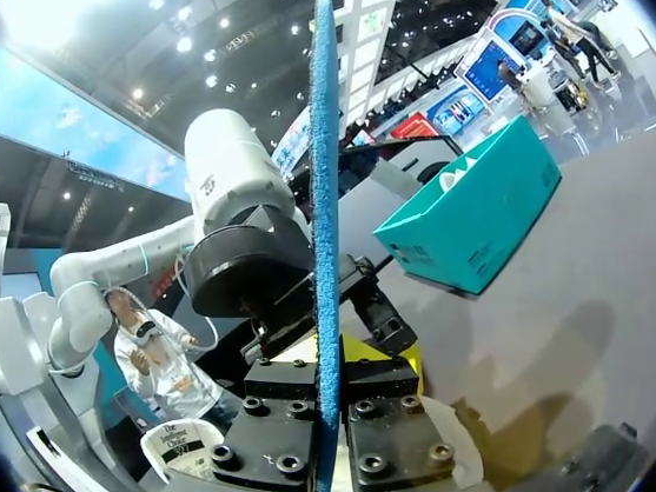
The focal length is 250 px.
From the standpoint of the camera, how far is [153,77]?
11.618ft

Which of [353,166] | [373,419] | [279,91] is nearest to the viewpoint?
[373,419]

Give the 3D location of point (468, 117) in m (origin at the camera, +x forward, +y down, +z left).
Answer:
(5.247, -3.441, -3.717)

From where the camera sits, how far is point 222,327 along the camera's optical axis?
252.1 cm

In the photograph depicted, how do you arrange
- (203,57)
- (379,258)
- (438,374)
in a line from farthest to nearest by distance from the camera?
(203,57)
(379,258)
(438,374)

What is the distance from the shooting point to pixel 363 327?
0.546 meters

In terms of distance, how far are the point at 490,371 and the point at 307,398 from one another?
0.197m

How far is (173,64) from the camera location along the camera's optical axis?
11.804ft

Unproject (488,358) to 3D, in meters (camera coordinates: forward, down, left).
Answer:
(0.190, 0.111, -0.157)

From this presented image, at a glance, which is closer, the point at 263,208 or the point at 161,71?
the point at 263,208

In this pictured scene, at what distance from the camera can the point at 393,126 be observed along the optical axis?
6.642 meters

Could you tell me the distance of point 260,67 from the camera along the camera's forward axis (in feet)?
15.892

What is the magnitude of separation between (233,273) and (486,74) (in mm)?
7394

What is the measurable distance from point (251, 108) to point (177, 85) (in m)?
2.128

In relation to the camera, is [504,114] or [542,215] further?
[504,114]

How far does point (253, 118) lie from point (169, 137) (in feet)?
7.520

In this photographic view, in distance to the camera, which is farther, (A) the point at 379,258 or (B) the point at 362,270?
(A) the point at 379,258

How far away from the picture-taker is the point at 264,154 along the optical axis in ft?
0.806

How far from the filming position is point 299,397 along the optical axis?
7.3cm

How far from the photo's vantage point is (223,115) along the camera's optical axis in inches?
10.65

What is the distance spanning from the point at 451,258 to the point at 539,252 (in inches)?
5.07

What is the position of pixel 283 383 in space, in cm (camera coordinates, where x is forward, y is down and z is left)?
(7.3, 4.5, 1.5)

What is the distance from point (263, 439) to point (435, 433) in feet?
0.156
